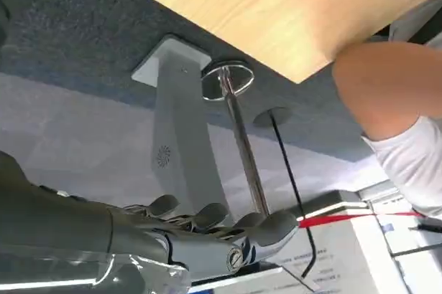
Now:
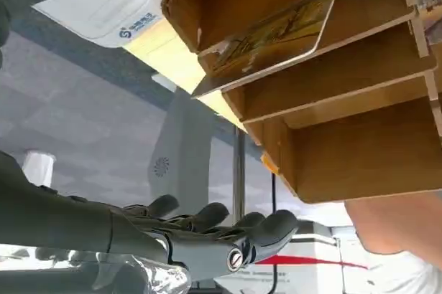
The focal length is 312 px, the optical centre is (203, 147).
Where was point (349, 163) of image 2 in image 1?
out of view
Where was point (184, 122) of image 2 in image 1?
[173, 107]
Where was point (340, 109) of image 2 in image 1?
out of view
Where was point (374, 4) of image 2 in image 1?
out of view
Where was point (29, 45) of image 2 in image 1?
[5, 78]
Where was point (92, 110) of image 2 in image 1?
[85, 130]
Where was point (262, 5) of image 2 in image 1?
out of view
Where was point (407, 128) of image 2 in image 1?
out of view
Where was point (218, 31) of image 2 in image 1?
out of view
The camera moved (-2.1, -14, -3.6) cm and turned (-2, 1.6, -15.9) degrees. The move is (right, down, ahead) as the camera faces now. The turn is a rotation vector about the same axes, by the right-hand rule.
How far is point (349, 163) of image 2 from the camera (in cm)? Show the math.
In image 1: out of view, so can't triangulate
Estimated depth ~ 21.5 cm
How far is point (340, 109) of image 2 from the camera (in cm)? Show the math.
In image 1: out of view, so can't triangulate
Estimated depth ~ 22.5 cm
